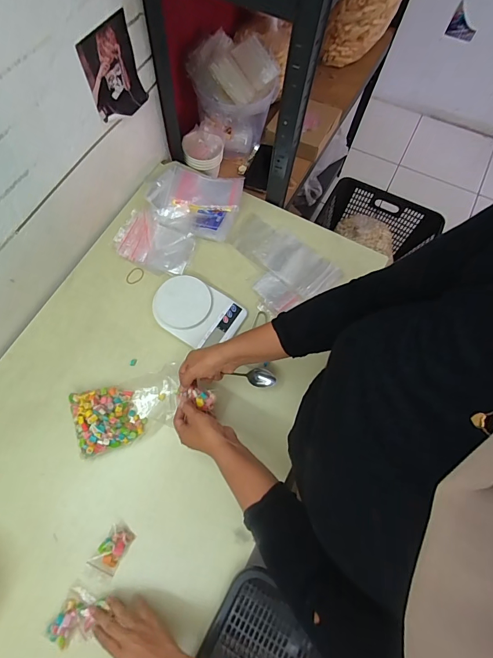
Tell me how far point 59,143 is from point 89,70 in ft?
0.414

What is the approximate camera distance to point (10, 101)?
45.9cm

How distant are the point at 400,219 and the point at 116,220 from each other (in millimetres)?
1174

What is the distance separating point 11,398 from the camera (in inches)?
26.23

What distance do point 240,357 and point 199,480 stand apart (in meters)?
0.262

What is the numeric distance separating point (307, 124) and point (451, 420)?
0.964 metres

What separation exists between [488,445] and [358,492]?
0.341ft

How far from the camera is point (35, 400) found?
2.201 ft

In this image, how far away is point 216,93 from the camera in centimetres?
81.3

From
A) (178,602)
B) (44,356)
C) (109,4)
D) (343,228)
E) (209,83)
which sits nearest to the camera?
(109,4)

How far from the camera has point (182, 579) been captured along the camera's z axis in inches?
23.94

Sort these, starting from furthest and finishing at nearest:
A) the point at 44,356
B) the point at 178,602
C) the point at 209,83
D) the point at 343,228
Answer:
the point at 343,228 > the point at 209,83 > the point at 44,356 > the point at 178,602

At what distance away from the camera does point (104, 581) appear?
0.593 meters

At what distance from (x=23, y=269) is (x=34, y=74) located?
0.328m

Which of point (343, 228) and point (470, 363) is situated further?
point (343, 228)

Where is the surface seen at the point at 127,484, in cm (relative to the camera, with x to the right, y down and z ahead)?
(-21.9, 28.1, 64.3)

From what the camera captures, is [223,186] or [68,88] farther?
[223,186]

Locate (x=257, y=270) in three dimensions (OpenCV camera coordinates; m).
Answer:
(0.022, -0.132, 0.790)

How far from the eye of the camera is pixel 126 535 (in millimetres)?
612

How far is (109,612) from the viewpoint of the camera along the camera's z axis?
1.826 feet

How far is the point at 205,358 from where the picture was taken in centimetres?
58.3

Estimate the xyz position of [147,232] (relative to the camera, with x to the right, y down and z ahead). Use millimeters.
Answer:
(-224, -218, 770)

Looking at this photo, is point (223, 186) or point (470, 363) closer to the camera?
point (470, 363)
